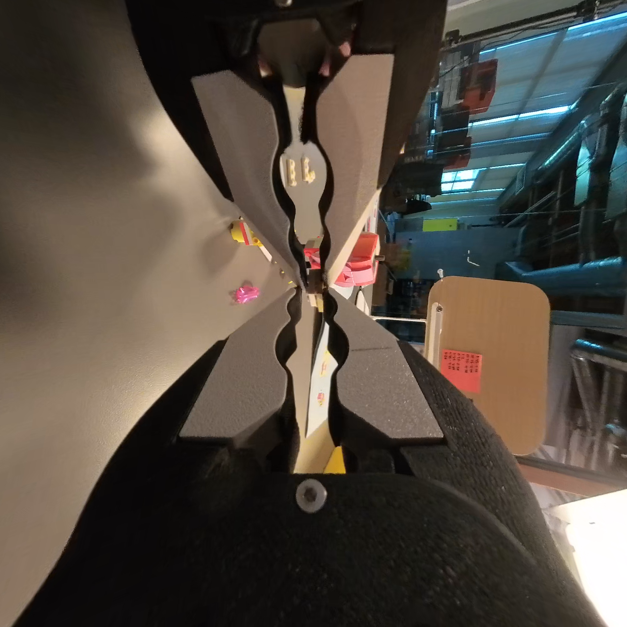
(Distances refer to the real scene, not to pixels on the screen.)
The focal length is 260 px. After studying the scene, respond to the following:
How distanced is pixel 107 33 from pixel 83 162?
0.185 ft

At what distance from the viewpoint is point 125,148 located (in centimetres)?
11.9

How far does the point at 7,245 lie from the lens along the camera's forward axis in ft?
0.288

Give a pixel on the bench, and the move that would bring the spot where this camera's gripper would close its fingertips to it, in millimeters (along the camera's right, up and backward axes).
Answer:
(85, 203), offset (-92, 31, 47)

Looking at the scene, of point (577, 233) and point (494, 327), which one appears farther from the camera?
point (577, 233)

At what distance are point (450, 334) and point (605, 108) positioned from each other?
4773 millimetres

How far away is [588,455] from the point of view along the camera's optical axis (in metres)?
2.651

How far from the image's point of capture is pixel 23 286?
92 mm

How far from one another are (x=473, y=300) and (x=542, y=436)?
0.292 meters

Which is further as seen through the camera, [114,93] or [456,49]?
[456,49]

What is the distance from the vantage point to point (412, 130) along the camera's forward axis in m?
3.761

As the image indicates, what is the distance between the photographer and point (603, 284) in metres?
3.133

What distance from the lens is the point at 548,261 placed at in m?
4.632

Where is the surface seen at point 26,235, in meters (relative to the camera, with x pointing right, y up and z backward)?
(-0.100, 0.027, -0.092)

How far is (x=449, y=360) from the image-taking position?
0.541 m

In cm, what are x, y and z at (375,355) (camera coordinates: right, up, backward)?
(2.1, -1.4, -8.9)

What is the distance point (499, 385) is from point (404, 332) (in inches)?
169.24

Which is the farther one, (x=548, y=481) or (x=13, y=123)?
(x=548, y=481)
